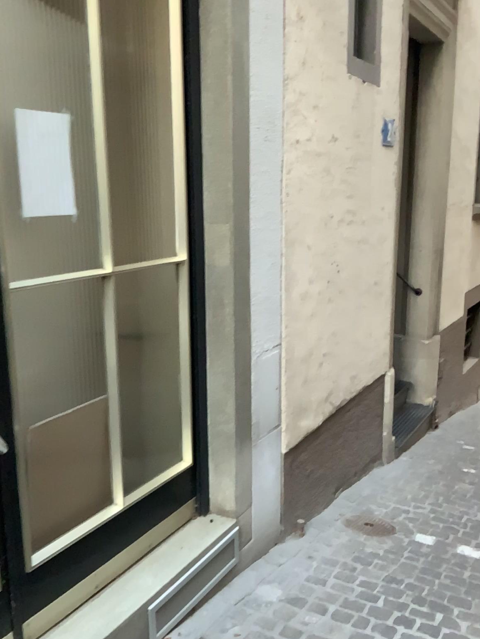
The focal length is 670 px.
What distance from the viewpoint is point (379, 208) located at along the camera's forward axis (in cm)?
423

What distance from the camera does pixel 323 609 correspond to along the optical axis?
2.65 meters

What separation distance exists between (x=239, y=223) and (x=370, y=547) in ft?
5.73

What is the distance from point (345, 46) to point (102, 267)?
206 cm

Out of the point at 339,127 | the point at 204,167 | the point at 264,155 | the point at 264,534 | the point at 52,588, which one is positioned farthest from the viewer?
the point at 339,127

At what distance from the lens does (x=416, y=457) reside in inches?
192

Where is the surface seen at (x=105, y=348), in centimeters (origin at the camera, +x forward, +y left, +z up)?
(226, 46, -10)

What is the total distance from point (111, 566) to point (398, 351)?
2.86 meters

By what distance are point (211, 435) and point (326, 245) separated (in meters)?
1.18

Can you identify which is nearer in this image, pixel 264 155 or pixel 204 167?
pixel 204 167

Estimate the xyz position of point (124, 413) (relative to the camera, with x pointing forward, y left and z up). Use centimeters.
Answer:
(277, 48, -39)

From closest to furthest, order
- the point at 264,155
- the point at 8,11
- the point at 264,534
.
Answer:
1. the point at 8,11
2. the point at 264,155
3. the point at 264,534

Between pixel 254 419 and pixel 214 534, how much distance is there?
0.51 m

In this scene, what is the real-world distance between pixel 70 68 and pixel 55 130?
36cm

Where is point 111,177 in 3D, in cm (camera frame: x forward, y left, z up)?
(272, 52, 58)

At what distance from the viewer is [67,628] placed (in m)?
2.11

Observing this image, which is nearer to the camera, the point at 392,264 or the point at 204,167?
the point at 204,167

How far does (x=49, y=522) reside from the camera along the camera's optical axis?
7.09 ft

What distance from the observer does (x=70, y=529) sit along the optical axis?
88.5 inches

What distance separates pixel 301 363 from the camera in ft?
10.6

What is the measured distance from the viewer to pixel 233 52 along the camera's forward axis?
2.56 meters

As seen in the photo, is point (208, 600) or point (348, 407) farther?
point (348, 407)

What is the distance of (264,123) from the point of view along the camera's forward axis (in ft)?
8.86
